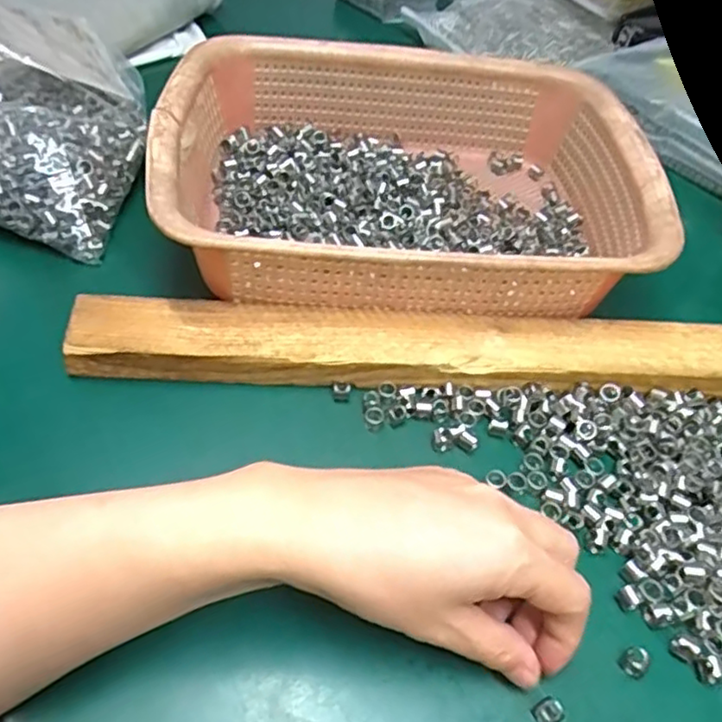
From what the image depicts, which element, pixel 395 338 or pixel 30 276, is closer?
pixel 395 338

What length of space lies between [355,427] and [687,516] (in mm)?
172

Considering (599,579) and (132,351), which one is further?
(132,351)

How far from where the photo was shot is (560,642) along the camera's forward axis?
26.5 cm

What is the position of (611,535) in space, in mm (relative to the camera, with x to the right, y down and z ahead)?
(121, 84, 317)

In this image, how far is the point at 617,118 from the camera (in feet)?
1.40

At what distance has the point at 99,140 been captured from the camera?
0.43 metres

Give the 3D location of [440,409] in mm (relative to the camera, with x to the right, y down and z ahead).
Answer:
(44, 27, 359)

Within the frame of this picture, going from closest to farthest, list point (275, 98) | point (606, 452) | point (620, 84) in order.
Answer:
1. point (606, 452)
2. point (275, 98)
3. point (620, 84)

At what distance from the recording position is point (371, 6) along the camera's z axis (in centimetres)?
64.4

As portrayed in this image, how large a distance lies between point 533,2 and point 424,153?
0.24 metres

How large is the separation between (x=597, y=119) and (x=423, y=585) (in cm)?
34.5

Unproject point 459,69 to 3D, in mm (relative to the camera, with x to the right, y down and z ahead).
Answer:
(69, -204, 461)

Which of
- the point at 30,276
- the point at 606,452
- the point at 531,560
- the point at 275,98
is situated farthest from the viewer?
the point at 275,98

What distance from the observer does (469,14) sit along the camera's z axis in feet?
1.97

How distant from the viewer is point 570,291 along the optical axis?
0.37 meters

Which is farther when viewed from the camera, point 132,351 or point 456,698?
point 132,351

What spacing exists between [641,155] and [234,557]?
336mm

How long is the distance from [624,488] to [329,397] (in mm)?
160

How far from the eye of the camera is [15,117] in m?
0.43

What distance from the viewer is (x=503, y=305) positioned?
37.9 cm

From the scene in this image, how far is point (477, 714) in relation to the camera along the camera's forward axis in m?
0.27

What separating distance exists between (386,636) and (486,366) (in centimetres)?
15.0
